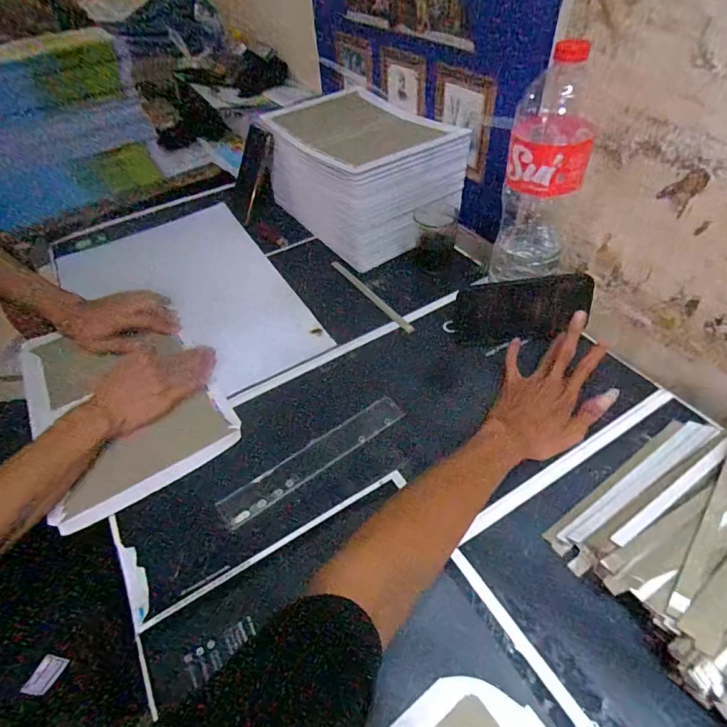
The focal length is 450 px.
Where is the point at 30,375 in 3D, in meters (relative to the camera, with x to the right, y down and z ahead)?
(-0.397, 0.014, 0.535)

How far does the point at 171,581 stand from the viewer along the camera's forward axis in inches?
16.79

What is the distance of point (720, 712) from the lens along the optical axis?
1.029ft

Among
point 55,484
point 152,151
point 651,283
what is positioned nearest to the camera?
point 55,484

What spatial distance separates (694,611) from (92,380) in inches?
25.99

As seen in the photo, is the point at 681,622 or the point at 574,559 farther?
the point at 574,559

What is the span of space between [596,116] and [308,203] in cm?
45.2

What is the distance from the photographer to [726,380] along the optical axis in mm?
536

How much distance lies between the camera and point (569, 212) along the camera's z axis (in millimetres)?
599

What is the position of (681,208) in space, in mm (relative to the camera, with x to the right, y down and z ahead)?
(350, -170, 493)

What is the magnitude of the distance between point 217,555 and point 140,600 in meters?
0.075

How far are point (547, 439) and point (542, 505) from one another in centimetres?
6.7

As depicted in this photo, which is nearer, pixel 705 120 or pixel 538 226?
pixel 705 120

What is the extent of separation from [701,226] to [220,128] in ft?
2.988

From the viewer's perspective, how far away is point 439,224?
0.704m

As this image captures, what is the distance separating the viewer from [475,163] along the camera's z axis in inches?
28.12

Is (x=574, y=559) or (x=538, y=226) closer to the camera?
(x=574, y=559)

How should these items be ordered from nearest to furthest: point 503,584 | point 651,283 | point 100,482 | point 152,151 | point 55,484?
point 503,584 → point 55,484 → point 100,482 → point 651,283 → point 152,151

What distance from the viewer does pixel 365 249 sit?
0.693 m

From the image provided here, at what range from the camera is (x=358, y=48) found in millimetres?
810

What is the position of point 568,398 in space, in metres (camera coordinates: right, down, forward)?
(0.225, 0.038, 0.493)

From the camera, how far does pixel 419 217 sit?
2.238ft

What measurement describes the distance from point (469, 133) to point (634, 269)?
0.315 m
